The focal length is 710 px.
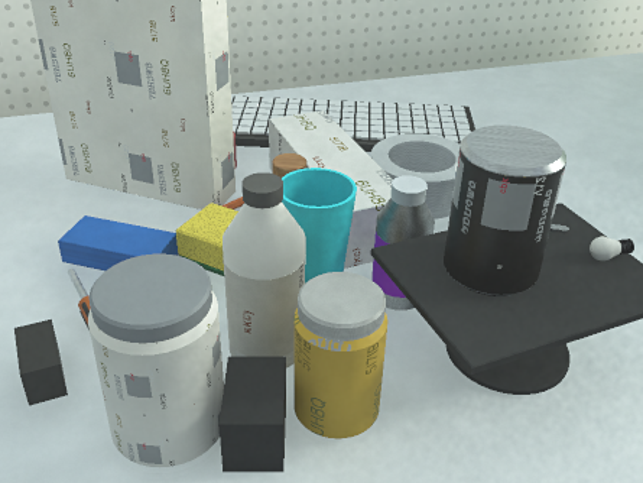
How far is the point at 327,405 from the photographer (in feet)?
1.664

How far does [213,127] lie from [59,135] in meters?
0.196

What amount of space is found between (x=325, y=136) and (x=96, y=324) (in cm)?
41.0

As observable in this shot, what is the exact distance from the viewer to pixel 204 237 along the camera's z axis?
2.226ft

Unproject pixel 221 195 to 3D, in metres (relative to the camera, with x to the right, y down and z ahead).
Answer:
(-0.110, -0.051, 0.787)

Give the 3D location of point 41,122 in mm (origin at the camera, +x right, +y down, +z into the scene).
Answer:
(-378, -161, 959)

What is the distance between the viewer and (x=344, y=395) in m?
0.500

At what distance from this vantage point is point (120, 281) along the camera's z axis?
0.468m

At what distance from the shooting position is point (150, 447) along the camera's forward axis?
49.0 centimetres

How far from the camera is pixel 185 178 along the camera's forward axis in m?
0.771

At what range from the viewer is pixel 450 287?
54.7 cm

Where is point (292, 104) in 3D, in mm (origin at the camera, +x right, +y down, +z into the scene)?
(-40, -189, 984)

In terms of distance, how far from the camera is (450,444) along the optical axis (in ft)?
1.742

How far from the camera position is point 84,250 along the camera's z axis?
68.5 cm
